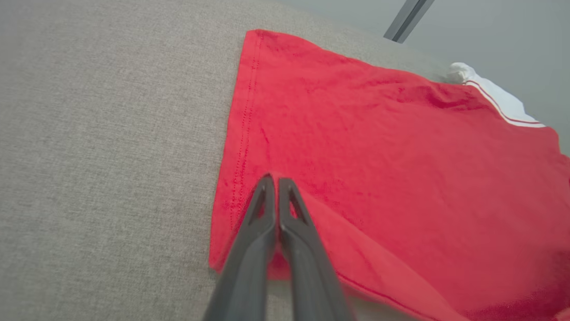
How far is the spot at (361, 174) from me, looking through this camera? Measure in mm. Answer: It's roughly 212 mm from the lens.
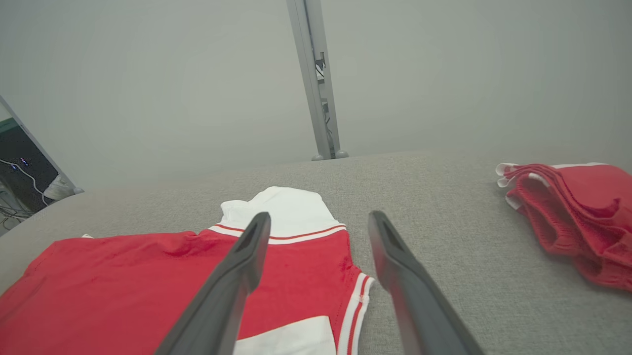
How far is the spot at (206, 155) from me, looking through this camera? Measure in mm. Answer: It's roughly 777 mm from the lens.
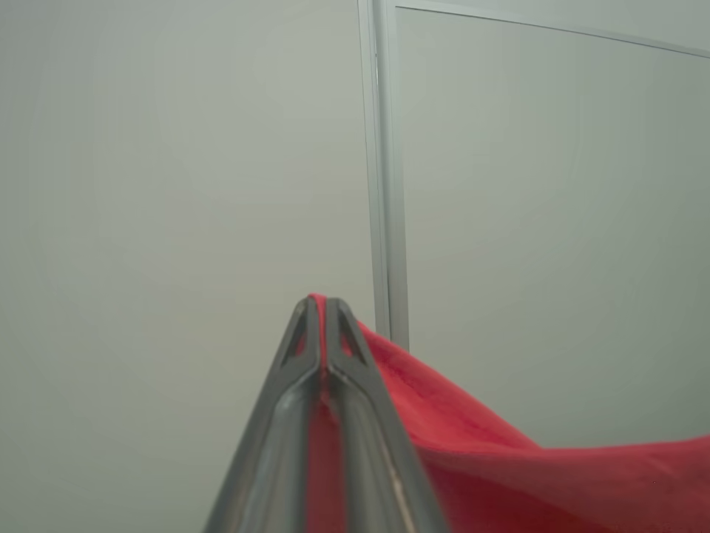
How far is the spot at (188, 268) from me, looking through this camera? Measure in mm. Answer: It's roughly 561 mm from the lens.
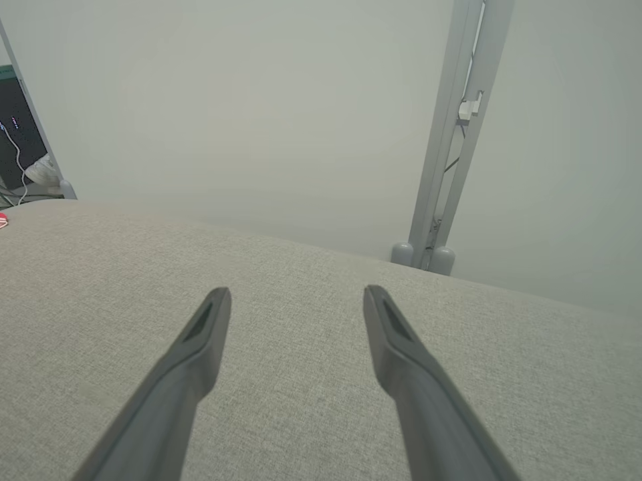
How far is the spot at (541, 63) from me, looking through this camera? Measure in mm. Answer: It's roughly 464 mm from the lens.
